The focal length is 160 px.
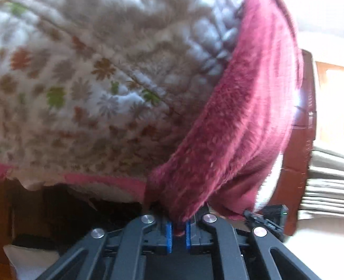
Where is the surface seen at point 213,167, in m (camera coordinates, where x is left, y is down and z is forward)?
(-0.022, 0.015, 0.084)

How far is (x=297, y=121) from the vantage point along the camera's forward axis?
1079 mm

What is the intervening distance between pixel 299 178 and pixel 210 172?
1281 millimetres

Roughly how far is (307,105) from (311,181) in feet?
2.189

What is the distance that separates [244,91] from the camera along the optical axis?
0.078m

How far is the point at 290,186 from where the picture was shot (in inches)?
37.40

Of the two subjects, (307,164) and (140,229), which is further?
(307,164)

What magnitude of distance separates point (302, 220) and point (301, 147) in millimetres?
572

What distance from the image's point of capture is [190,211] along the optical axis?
0.084 m

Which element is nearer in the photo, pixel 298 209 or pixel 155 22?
pixel 155 22

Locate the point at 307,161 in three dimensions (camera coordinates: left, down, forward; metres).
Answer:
(-1.032, 0.157, 0.920)

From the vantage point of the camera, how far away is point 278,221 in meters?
0.354

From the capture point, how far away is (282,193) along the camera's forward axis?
97.5 cm

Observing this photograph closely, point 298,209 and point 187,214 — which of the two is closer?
point 187,214

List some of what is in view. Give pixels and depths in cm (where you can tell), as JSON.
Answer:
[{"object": "quilted white bedspread", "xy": [77, 76]}, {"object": "fleecy maroon garment", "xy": [233, 129], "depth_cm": 8.2}]

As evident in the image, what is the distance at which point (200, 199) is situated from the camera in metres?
0.084

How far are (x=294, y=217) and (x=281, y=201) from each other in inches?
6.88

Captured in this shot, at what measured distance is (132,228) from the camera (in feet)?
0.240
